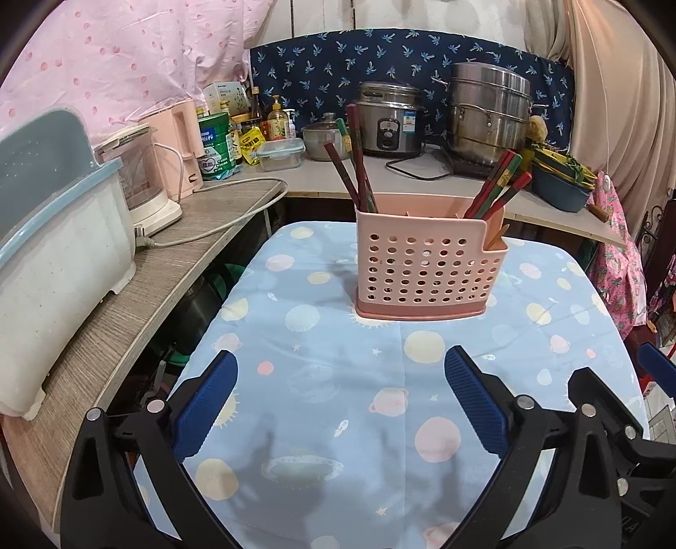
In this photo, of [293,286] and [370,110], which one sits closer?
[293,286]

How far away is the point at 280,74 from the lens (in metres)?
0.886

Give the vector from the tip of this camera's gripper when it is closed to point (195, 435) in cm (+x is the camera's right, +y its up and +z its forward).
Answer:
(-4.9, -2.0, -6.5)

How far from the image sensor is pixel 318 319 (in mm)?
336

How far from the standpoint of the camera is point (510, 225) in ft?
1.824

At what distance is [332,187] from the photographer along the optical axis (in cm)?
60.2

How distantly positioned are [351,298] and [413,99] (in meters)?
0.719

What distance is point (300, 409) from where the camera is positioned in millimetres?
240

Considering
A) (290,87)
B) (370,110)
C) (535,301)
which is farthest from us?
(290,87)

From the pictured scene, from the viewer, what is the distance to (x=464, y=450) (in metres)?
0.188

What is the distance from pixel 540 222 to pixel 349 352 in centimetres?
57.6

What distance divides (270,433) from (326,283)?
0.231 m

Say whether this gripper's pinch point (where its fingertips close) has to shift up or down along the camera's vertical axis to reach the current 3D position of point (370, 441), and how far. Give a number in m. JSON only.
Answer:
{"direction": "down", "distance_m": 0.125}

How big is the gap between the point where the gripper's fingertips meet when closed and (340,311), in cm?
21.5

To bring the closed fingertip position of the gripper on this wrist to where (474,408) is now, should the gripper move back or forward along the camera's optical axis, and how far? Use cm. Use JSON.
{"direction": "back", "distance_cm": 5.2}

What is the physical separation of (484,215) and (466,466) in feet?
0.827

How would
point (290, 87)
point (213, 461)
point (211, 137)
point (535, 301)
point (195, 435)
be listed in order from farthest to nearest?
point (290, 87), point (211, 137), point (535, 301), point (213, 461), point (195, 435)

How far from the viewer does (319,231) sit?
513mm

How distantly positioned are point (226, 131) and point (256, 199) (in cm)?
35.1

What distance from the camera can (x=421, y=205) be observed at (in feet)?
0.968

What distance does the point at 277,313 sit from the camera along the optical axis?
0.346 m

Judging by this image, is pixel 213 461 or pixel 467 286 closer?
pixel 213 461

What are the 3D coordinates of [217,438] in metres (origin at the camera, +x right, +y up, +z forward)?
(-0.126, -0.171, 0.208)

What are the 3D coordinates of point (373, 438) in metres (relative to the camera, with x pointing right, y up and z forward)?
(0.033, -0.158, 0.212)

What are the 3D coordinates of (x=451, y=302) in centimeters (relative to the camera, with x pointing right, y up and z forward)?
(14.3, -3.7, 30.9)

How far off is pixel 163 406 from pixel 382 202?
28.8cm

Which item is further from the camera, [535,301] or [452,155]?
[452,155]
